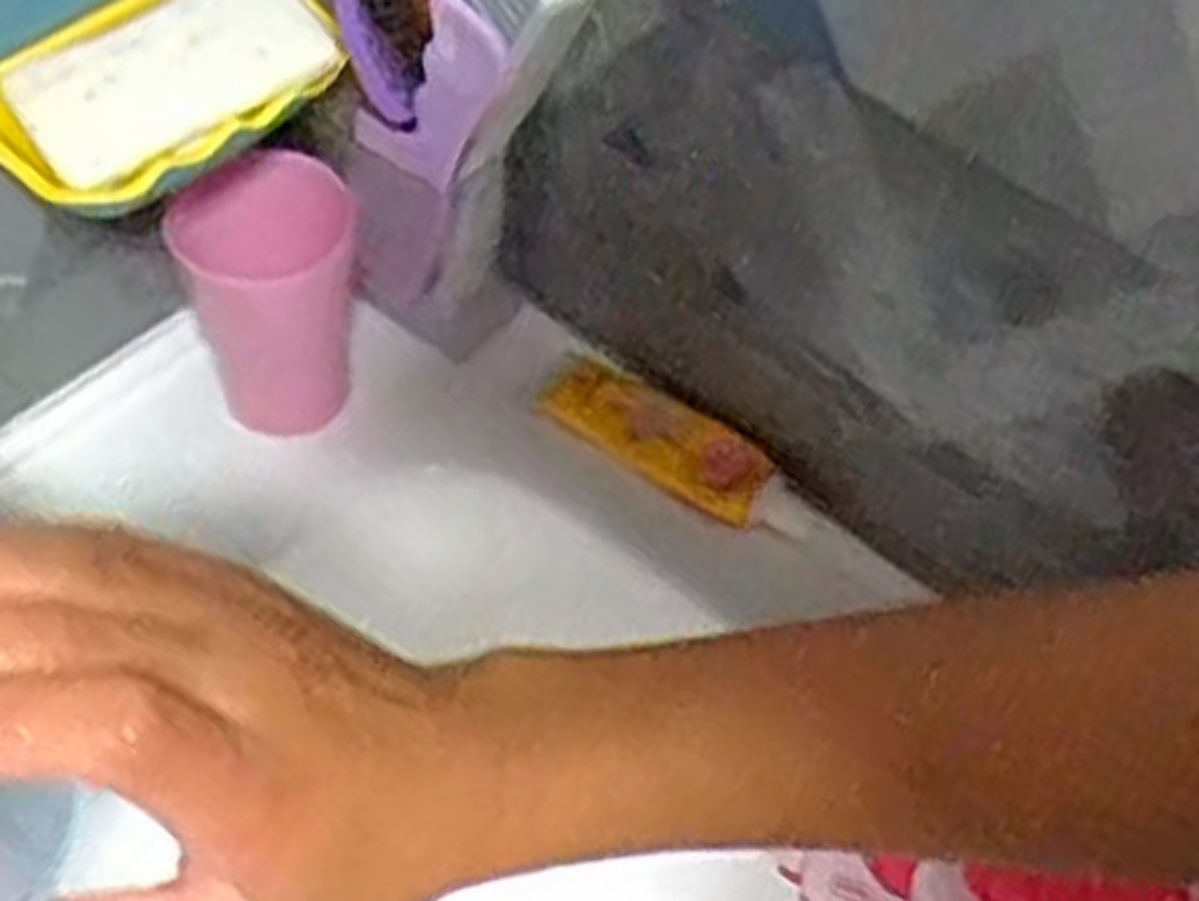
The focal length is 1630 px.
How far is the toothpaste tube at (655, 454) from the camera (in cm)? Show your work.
Edge pixels: (550, 378), (807, 525)
Actual size ≈ 12.4 cm
Size in pixels = sqrt((807 - 550)^2 + (525 - 378)^2) = 296 px
Distance = focal length * actual size / size in pixels = 1630 * 12.4 / 296 = 68.3 cm
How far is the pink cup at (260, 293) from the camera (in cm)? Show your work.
Edge pixels: (263, 149), (263, 435)
Actual size ≈ 11.5 cm
Size in pixels = 435 - 149 = 286 px
Distance = focal length * actual size / size in pixels = 1630 * 11.5 / 286 = 65.5 cm
